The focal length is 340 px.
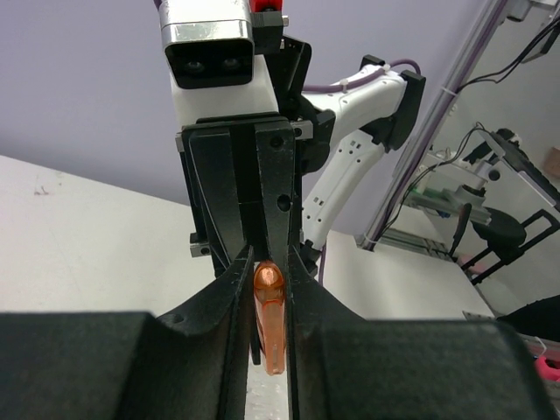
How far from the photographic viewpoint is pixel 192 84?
185mm

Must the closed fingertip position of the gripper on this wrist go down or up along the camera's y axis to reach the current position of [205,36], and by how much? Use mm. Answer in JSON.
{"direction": "up", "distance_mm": 104}

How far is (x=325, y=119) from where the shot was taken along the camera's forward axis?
336 millimetres

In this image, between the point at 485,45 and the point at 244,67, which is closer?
the point at 244,67

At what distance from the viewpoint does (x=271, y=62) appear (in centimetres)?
24.0

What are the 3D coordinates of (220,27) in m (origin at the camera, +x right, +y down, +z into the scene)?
(-0.029, -0.084, 0.154)

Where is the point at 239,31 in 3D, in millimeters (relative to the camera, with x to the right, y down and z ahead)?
(-21, -83, 155)

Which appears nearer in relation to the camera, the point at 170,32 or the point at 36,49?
the point at 170,32

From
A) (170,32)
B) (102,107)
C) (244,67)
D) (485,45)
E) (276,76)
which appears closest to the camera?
(170,32)

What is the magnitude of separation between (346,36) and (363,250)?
0.50 metres

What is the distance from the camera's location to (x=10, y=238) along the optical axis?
54.9cm

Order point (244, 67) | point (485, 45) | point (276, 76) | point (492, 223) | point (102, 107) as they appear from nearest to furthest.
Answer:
point (244, 67), point (276, 76), point (485, 45), point (102, 107), point (492, 223)

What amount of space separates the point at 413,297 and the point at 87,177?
2.669 ft

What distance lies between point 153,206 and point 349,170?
1.512ft

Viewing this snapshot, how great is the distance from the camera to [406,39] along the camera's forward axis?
26.74 inches

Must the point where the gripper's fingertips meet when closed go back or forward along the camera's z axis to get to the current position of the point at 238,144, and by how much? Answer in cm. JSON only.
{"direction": "forward", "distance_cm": 3.9}

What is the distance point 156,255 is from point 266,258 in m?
0.50

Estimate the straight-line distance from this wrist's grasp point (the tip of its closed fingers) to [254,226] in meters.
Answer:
0.05

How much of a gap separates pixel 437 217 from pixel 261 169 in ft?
4.11

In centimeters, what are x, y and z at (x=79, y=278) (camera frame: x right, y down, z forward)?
(-32.3, 10.3, 52.9)

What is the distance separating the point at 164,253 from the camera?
2.102 ft

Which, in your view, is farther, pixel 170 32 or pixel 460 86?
pixel 460 86

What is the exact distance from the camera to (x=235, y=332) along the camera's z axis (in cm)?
8.2

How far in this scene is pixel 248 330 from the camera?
0.11 m

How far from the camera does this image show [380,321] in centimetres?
3.5

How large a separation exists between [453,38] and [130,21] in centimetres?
64.2

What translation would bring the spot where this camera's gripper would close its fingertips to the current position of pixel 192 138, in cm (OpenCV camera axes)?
(-4.0, -6.3, 2.8)
